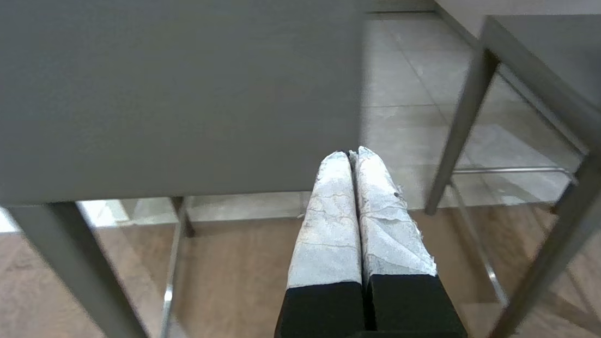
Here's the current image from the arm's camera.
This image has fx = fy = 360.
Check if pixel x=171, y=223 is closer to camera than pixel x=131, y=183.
no
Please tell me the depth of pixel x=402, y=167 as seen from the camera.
Roughly 1.204 m.
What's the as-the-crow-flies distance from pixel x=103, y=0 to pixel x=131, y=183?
0.166 m
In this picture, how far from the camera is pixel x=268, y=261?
It's 0.926 m away.
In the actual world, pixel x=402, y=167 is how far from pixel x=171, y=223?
That's roughly 0.761 m.
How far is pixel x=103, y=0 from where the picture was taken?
Estimated at 0.243 m.
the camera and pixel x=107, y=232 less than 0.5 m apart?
no
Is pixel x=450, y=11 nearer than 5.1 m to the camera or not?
yes
